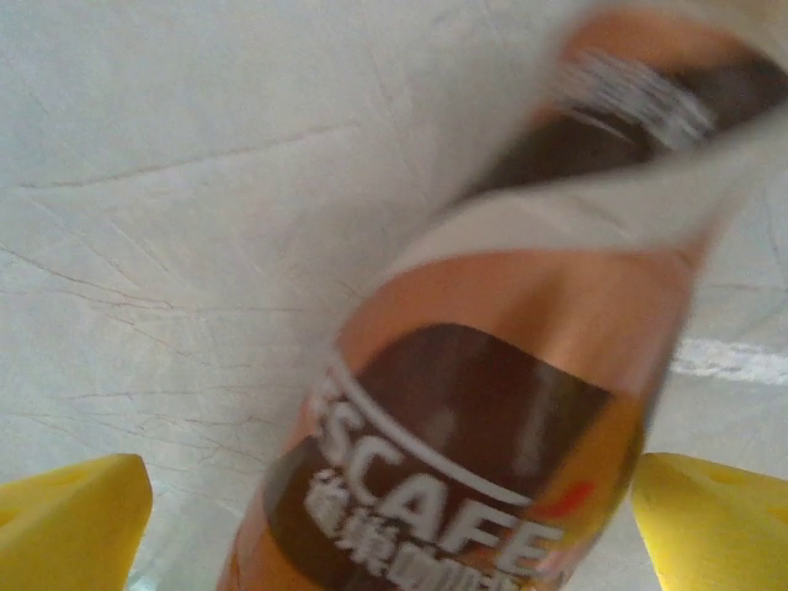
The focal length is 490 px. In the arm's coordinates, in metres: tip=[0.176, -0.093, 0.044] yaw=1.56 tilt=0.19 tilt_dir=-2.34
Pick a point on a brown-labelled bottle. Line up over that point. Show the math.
Brown-labelled bottle: at (461, 454)
Where the gripper would land: (391, 480)
Error right in the image ~ 0.012 m
Error up in the image ~ 0.020 m
Image right, in the arm's axes = (cos(yaw), sin(yaw)) = (cos(1.56), sin(1.56)) = (0.011, 1.000)
Image up, in the arm's axes = (-sin(yaw), cos(yaw)) = (-1.000, 0.011)
Move = error right * image right + error up * image up = 0.012 * (0.011, 1.000) + 0.020 * (-1.000, 0.011) = (-0.020, 0.012) m
New position = tip + move = (0.176, -0.093) + (-0.020, 0.012) = (0.156, -0.081) m
Length of the move = sqrt((-0.020)**2 + 0.012**2) = 0.023 m
Lined up already (within 0.02 m)? 0.023 >= 0.02, so no
